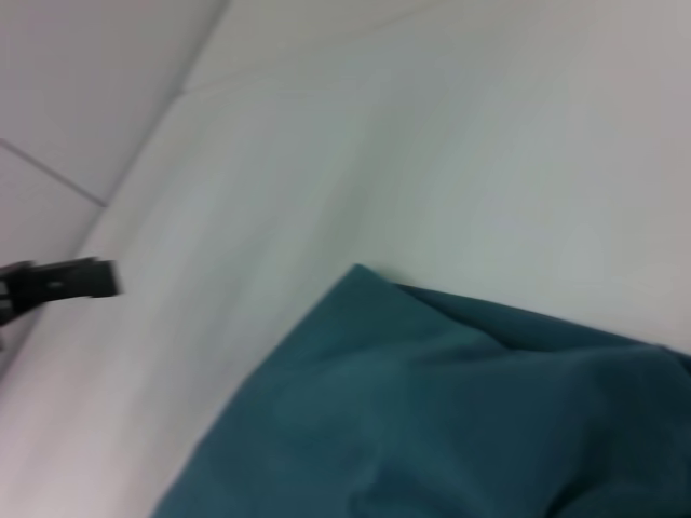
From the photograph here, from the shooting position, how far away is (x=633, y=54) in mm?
350

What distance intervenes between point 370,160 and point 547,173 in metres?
0.158

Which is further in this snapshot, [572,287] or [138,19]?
[138,19]

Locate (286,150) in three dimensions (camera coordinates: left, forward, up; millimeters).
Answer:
(58, 581, 100)

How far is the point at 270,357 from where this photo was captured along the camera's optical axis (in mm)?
418

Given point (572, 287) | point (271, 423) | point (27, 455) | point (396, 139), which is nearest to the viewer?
point (572, 287)

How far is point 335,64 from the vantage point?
0.604 m

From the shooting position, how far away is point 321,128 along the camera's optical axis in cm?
55.6

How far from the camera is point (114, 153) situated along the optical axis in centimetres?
88.6

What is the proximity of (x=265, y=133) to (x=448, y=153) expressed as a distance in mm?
270

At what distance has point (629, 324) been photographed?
0.888ft

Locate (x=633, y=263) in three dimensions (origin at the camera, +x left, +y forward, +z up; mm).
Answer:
(-121, 284, -1)

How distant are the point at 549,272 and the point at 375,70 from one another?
0.957 ft

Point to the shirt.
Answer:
(452,421)

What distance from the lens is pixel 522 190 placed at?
353 millimetres

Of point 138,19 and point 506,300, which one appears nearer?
point 506,300

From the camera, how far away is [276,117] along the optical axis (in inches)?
24.96

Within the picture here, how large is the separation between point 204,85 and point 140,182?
15.1 cm
